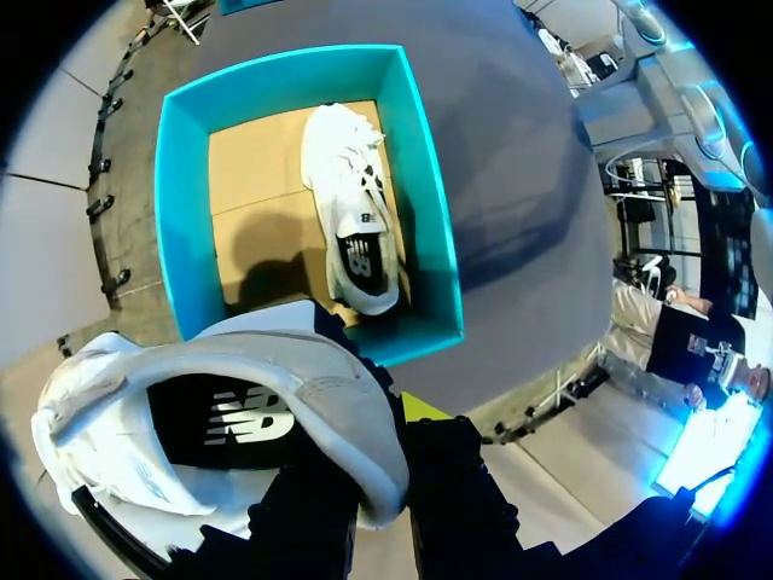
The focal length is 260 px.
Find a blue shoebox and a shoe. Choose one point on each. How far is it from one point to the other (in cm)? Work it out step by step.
Blue shoebox: at (283, 91), depth ≈ 24.5 cm
Shoe: at (342, 169), depth ≈ 25.5 cm
Gap across the image ≈ 16.8 cm
Depth gap = 25.5 - 24.5 = 1.0 cm
Distance = sqrt(gap across the image^2 + depth gap^2) = sqrt(16.8^2 + 1.0^2) = 16.8 cm
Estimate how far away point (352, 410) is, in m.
0.070
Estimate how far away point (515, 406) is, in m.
1.540
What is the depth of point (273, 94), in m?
0.246
